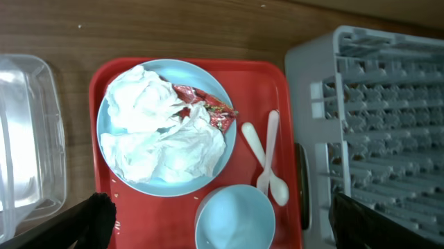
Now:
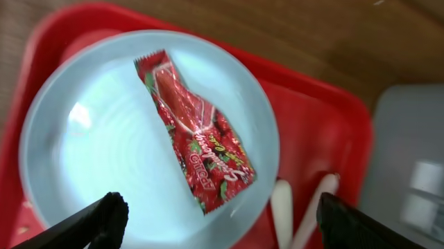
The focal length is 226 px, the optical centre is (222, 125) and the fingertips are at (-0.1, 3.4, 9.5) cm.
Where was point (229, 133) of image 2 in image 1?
[207, 96]
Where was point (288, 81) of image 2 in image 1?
[228, 67]
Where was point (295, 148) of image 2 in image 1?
[247, 102]
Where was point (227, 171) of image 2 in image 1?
[217, 115]
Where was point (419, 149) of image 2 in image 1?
[309, 78]
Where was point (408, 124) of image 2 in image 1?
[301, 67]
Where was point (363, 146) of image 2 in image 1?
[284, 88]
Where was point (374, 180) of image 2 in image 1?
[296, 104]
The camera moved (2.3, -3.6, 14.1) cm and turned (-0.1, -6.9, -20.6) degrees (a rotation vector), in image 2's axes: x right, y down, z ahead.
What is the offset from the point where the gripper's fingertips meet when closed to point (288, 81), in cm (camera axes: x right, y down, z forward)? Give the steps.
Same point in image 1: (228, 67)
Lens distortion: small, but the parallax is too slight for a reliable depth
Estimated depth ≈ 21.0 cm
Right of the camera = (x - centre x) × depth / focal length = (288 - 222) × 21.0 / 226 = 6.1 cm
Down from the camera = (y - centre y) × depth / focal length = (81 - 125) × 21.0 / 226 = -4.1 cm
Offset = (right, down, depth) - fingertips = (6.1, -4.1, 21.0) - (-0.1, 3.4, 9.5) = (6.2, -7.5, 11.5) cm
Between the fingers? no
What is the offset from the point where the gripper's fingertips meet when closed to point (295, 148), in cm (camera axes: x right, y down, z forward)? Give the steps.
Same point in image 1: (247, 102)
Lens distortion: small
Without the rotation = (247, 102) rotated by (0.1, 6.9, 20.6) degrees = (281, 117)
Disparity in y = 117 - 148 = -31 px
Pixels from centre = 117 - 125 = -8 px
Depth = (focal length × move down - pixels from centre × move ahead) / disparity = (226 × (-3.6) - (-8) × 14.1) / (-31) = (-813.6 - (-112.8)) / (-31) = -700.8 / (-31) = 22.6 cm
Right of the camera = (x - centre x) × depth / focal length = (295 - 222) × 22.6 / 226 = 7.3 cm
Down from the camera = (y - centre y) × depth / focal length = (148 - 125) × 22.6 / 226 = 2.3 cm
Offset = (right, down, depth) - fingertips = (7.3, 2.3, 22.6) - (-0.1, 3.4, 9.5) = (7.4, -1.1, 13.1) cm
Between the fingers? no
